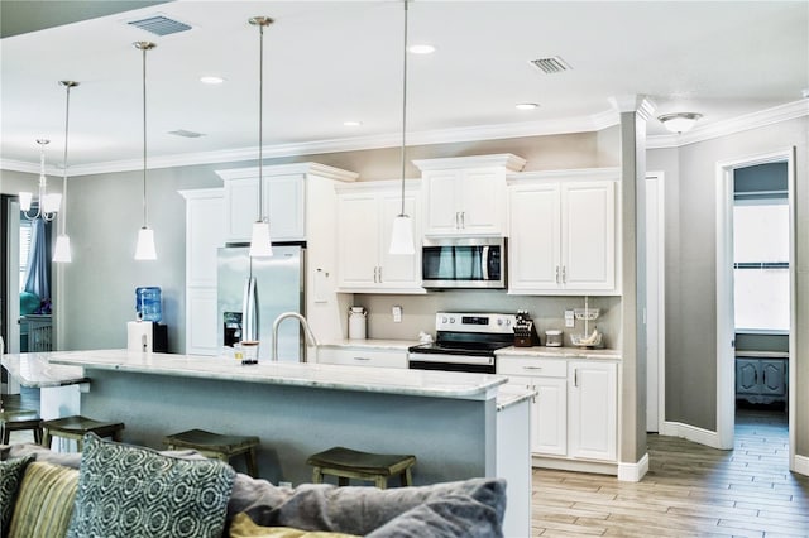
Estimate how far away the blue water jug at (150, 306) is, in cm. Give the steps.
Edges: (148, 286), (148, 321)
Physical span ≈ 36.4 cm
Span in the image = 321 − 286 = 35 px
Focal length ≈ 760 px
Depth = focal length × physical span / span in the image = 760 × 36.4 / 35 = 790.4 cm
